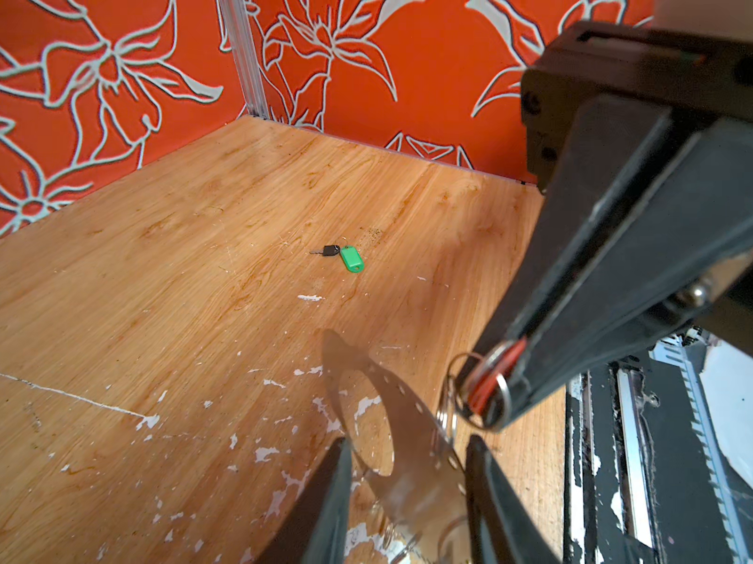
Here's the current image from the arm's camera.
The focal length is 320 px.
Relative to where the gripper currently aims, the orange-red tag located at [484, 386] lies 2 cm right and 3 cm up.
